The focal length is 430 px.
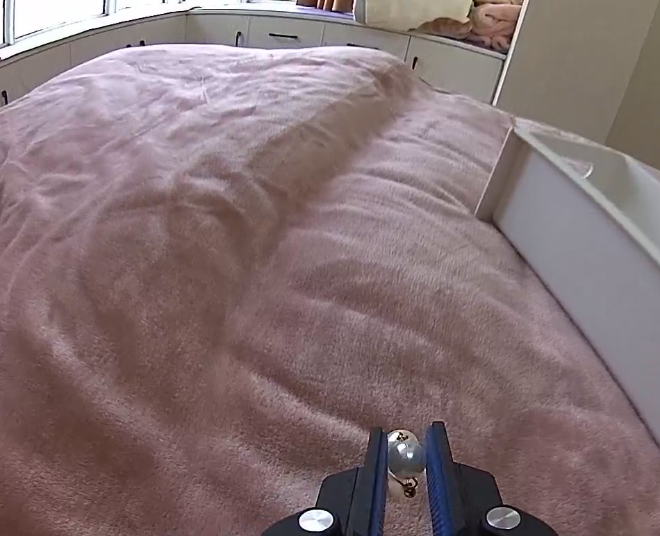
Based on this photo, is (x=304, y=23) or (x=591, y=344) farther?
(x=304, y=23)

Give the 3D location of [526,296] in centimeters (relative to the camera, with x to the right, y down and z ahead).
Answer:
(15.7, 2.0, 31.5)

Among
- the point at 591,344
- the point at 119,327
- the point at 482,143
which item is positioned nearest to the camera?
the point at 119,327

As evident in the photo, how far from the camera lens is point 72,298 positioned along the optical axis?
212 millimetres

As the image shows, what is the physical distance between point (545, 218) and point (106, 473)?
35.0 centimetres

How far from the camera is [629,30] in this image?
0.910 metres

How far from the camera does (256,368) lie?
0.217 metres

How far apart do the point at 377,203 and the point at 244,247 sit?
12.1 centimetres

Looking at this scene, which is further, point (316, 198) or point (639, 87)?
point (639, 87)

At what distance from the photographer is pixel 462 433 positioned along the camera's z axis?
201mm

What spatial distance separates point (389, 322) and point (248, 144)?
0.210 metres

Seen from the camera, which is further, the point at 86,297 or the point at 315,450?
the point at 86,297

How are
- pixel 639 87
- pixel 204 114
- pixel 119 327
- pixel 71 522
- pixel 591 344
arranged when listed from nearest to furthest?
pixel 71 522 < pixel 119 327 < pixel 591 344 < pixel 204 114 < pixel 639 87

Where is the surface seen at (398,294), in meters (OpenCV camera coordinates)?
(0.043, 0.016, 0.267)

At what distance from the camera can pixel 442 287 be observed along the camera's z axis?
27.9 cm

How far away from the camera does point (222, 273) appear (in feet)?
0.866

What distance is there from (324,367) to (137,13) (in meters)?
2.113

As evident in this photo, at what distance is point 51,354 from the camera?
182 millimetres

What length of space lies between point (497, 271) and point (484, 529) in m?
0.282

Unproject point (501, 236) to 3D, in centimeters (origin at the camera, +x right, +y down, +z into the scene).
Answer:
(15.8, -3.3, 37.6)

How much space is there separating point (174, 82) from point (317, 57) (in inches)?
9.71

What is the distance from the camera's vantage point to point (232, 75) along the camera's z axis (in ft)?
2.149

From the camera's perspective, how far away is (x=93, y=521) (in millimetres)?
136
